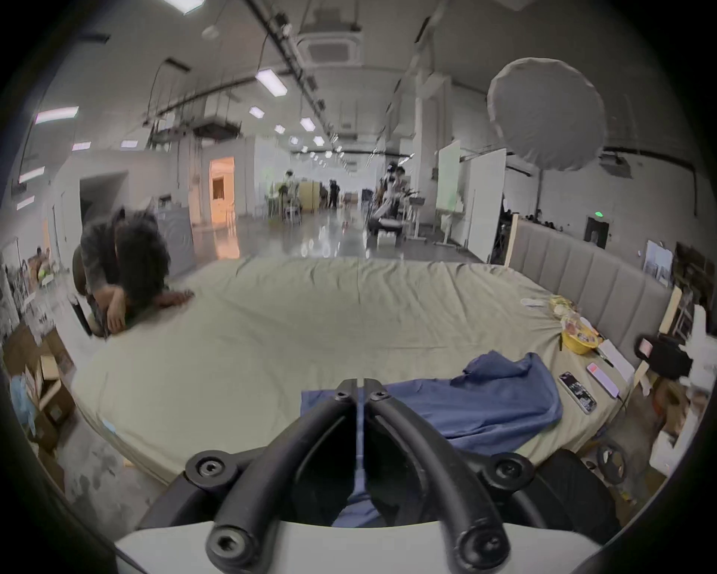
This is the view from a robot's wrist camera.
the spot at pixel (304, 363) vs the spot at pixel (299, 155) nearer	spot at pixel (304, 363)
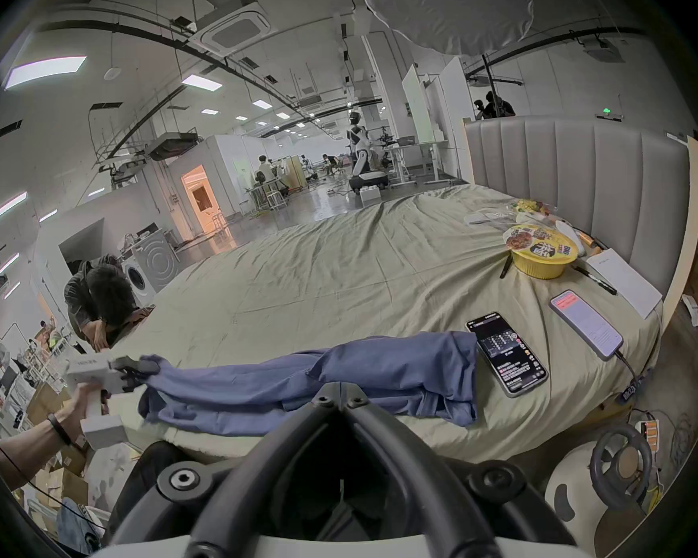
the spot at pixel (318, 174) vs the spot at pixel (228, 341) nearer	spot at pixel (228, 341)
